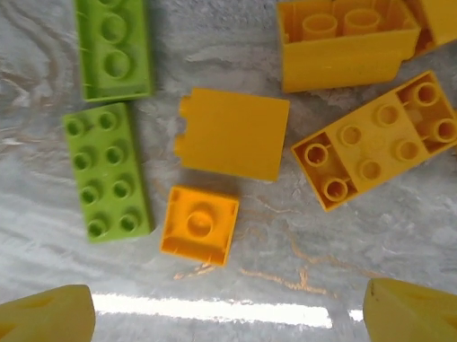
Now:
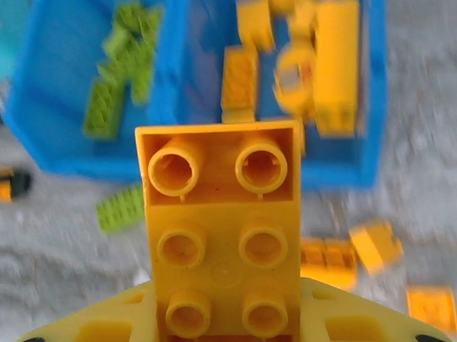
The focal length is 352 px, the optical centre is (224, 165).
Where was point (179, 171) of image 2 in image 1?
moved
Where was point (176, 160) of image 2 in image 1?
moved
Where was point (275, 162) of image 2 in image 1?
moved
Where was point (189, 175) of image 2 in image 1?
moved
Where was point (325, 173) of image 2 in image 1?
out of view
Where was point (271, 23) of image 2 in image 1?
out of view
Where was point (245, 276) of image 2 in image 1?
moved
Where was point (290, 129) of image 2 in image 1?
moved
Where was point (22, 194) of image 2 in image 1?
out of view
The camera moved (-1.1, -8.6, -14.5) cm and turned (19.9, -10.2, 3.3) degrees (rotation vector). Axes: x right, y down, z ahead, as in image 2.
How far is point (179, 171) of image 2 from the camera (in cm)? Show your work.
Match in image 1: it moved, so can't triangulate
Depth ≈ 7.2 cm
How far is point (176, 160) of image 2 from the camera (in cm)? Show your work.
Match in image 1: it moved, so can't triangulate
Depth ≈ 7.3 cm
